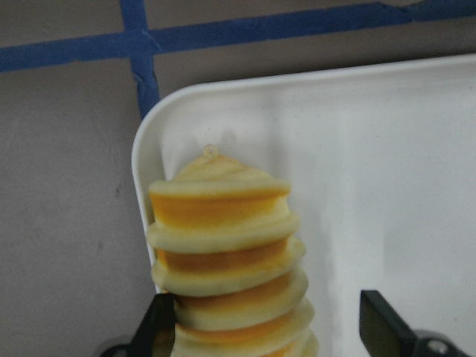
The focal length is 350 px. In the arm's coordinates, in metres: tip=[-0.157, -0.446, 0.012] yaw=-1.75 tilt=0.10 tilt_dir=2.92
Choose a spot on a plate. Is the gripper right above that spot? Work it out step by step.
Plate: at (372, 143)
Going straight down, the gripper lands at: (264, 303)
Error right in the picture ≈ 0.051 m
Error up in the picture ≈ 0.071 m
Picture right, in the arm's axes = (cos(yaw), sin(yaw)) = (cos(-1.75), sin(-1.75)) = (-0.178, -0.984)
Picture up, in the arm's axes = (-sin(yaw), cos(yaw)) = (0.984, -0.178)
Move = error right × picture right + error up × picture up = 0.051 × (-0.178, -0.984) + 0.071 × (0.984, -0.178) = (0.061, -0.063) m
New position = tip + move = (-0.157, -0.446) + (0.061, -0.063) = (-0.096, -0.509) m
Distance to move = √(0.061² + (-0.063)²) = 0.088 m
Lined up (within 0.02 m)? 0.088 ≥ 0.02, so no
